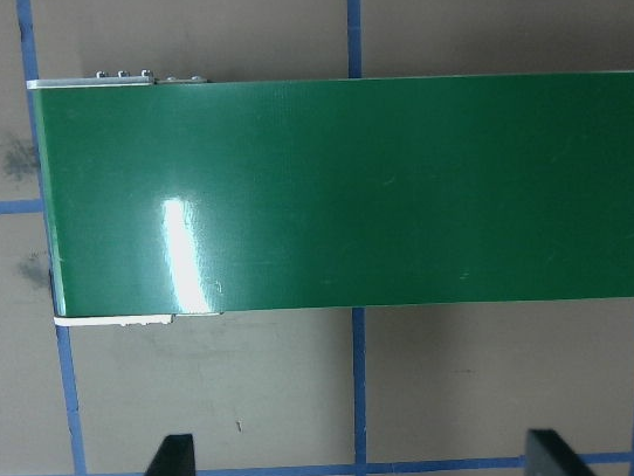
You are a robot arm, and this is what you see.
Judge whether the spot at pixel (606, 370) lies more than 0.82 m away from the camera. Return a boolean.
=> false
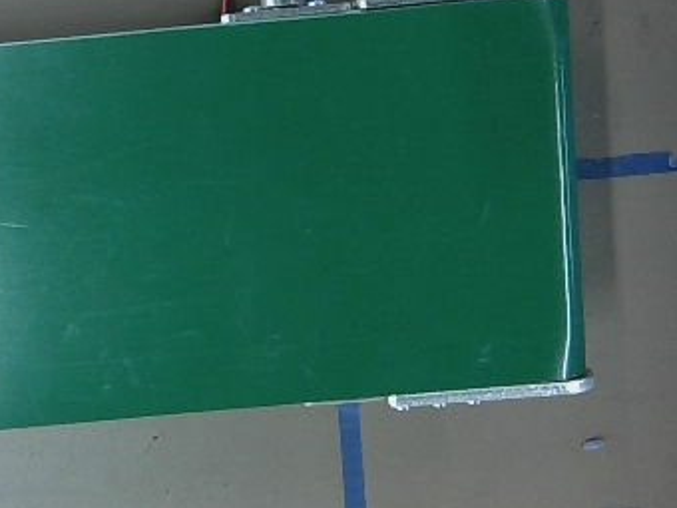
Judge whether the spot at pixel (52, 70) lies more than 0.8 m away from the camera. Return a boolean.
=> false
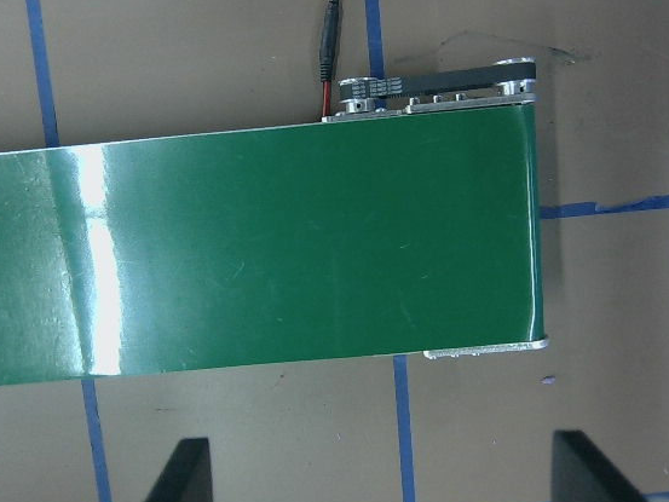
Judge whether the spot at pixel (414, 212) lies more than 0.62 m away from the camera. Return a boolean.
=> false
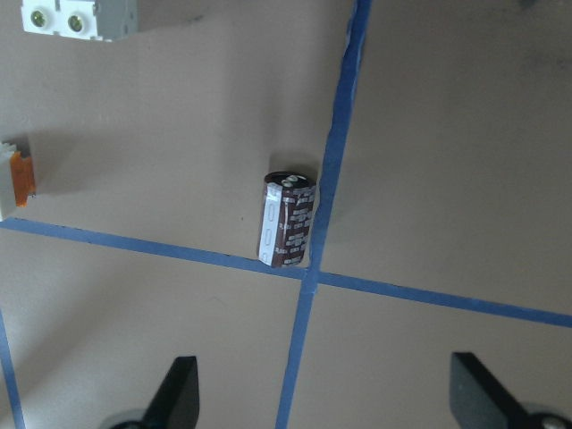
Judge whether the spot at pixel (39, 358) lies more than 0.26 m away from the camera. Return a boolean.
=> true
